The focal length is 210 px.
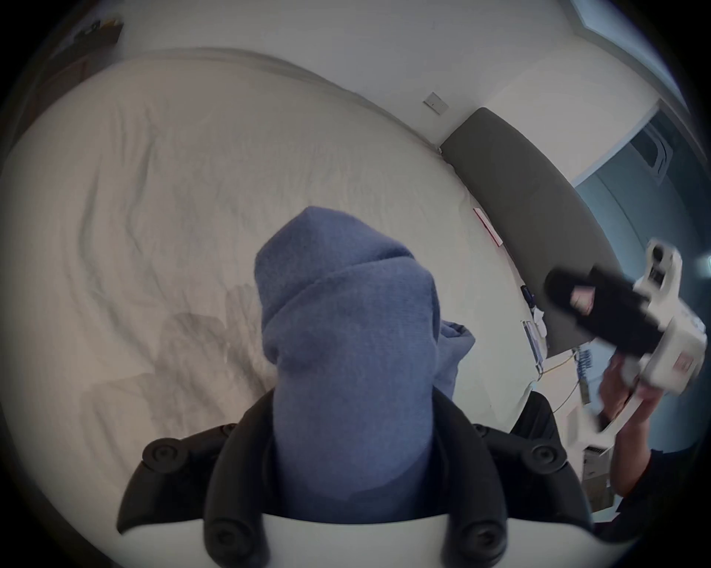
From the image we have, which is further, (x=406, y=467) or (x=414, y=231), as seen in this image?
(x=414, y=231)

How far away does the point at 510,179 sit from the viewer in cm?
84.0

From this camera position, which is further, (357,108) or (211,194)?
(357,108)

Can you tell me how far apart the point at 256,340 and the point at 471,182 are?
135.4 centimetres

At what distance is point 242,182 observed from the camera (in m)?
0.204

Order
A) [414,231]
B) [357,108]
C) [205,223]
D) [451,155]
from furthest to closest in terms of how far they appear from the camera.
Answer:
[451,155]
[357,108]
[414,231]
[205,223]

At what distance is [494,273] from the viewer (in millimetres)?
555

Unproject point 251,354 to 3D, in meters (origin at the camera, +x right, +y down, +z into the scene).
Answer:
(-0.079, 0.053, 0.141)

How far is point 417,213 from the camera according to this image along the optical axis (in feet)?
1.353

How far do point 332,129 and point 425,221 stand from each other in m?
0.311

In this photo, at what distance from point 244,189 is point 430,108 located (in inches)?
55.94

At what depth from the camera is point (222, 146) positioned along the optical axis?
208 millimetres

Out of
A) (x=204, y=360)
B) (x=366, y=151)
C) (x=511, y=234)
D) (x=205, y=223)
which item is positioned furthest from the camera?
(x=511, y=234)

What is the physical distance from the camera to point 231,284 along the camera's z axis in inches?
6.11

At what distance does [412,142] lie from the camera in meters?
0.811

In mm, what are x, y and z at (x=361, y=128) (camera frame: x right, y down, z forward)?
(16, -471, 521)

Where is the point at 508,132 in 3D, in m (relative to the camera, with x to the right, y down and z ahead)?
(0.890, -0.890, 0.792)

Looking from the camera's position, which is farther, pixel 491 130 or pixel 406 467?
pixel 491 130

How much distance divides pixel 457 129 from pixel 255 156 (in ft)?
4.935

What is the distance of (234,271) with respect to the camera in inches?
6.33

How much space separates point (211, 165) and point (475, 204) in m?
1.110

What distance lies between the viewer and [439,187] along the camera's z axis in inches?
25.16

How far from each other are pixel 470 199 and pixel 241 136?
3.298 feet
